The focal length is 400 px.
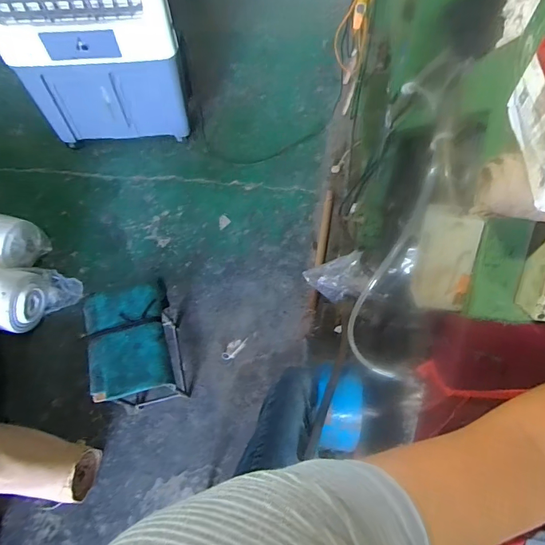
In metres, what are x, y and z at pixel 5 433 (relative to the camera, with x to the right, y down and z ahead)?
(-0.950, 0.571, 1.407)

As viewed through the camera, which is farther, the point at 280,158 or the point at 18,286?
the point at 280,158

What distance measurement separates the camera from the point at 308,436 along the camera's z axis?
0.76 meters

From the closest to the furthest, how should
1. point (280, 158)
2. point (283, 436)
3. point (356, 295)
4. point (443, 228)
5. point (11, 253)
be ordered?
1. point (443, 228)
2. point (283, 436)
3. point (356, 295)
4. point (11, 253)
5. point (280, 158)

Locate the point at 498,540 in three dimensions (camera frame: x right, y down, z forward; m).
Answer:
(0.153, 0.182, 0.269)

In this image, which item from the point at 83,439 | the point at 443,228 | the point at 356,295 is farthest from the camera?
the point at 83,439

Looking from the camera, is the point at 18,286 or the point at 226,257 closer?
the point at 18,286

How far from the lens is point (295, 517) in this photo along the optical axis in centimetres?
18.2

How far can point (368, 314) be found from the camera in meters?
1.12

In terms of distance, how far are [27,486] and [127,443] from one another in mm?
369

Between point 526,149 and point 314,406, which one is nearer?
point 526,149

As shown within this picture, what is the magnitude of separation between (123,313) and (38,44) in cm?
119.0

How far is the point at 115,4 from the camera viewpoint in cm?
152.3

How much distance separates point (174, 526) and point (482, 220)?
0.32 meters

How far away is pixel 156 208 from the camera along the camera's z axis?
2161 mm

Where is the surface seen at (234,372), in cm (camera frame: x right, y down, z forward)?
(-16.4, 43.2, 170.9)

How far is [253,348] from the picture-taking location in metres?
1.77

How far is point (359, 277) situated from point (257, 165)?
1208mm

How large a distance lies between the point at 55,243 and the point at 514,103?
2.10 m

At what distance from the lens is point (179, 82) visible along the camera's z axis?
6.143ft

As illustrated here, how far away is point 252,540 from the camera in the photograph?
0.17 m

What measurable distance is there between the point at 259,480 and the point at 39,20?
1935mm

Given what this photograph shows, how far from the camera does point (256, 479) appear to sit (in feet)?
0.67
